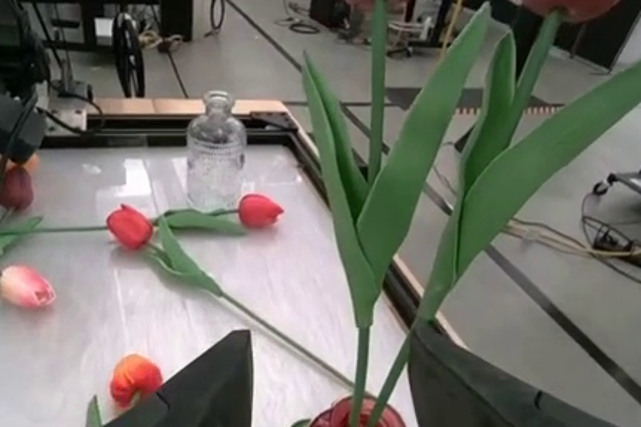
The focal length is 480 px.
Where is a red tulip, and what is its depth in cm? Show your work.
Pixel: (258, 210)
Edge pixels: (238, 210), (283, 210)
Size in the image = 283 - 238 = 45 px
Physical size ≈ 5.0 cm
Depth = focal length · physical size / size in the image = 480 · 5.0 / 45 = 53.3 cm
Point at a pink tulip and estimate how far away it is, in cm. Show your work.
Pixel: (27, 290)
Edge pixels: (0, 273), (51, 302)
Size in the image = √((51 - 0)² + (302 - 273)²) = 59 px
Physical size ≈ 4.7 cm
Depth = focal length · physical size / size in the image = 480 · 4.7 / 59 = 38.2 cm
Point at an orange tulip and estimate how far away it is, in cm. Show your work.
Pixel: (136, 378)
Edge pixels: (114, 399), (152, 361)
Size in the image = √((152 - 114)² + (399 - 361)²) = 54 px
Physical size ≈ 3.6 cm
Depth = focal length · physical size / size in the image = 480 · 3.6 / 54 = 32.0 cm
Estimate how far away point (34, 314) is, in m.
0.403
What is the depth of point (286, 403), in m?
0.371
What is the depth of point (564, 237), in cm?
234.6
